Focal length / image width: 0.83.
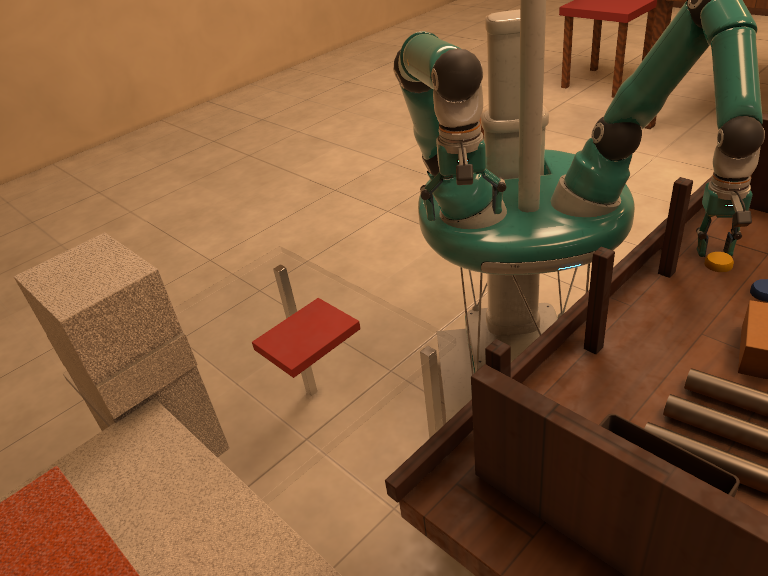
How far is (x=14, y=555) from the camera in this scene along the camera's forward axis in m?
0.862

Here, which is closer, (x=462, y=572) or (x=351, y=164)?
(x=462, y=572)

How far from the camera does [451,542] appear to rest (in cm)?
85.9

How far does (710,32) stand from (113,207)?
321.0cm

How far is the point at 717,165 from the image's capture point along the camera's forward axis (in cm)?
115.4

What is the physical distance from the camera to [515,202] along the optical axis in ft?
5.287

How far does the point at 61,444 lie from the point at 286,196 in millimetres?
1726

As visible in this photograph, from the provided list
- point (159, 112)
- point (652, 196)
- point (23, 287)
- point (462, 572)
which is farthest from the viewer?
point (159, 112)

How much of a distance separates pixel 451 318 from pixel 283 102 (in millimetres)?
2749

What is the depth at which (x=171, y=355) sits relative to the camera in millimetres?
1471

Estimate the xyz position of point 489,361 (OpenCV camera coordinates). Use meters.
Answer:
(0.141, 0.098, 0.854)

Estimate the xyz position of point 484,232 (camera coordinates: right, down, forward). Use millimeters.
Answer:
(238, -132, 1518)

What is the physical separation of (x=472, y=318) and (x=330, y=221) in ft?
4.151

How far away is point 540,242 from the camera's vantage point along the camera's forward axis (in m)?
1.474

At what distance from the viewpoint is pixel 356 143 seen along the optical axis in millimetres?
3897

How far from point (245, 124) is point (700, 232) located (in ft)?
11.865

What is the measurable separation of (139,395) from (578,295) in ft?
5.605

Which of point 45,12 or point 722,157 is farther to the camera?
point 45,12

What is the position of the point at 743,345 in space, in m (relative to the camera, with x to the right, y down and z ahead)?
(0.573, 0.092, 1.020)

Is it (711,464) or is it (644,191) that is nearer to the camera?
(711,464)

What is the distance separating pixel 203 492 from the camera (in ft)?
4.143

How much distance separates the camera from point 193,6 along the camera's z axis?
4.476m

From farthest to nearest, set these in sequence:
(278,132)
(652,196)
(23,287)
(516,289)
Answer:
1. (278,132)
2. (652,196)
3. (516,289)
4. (23,287)
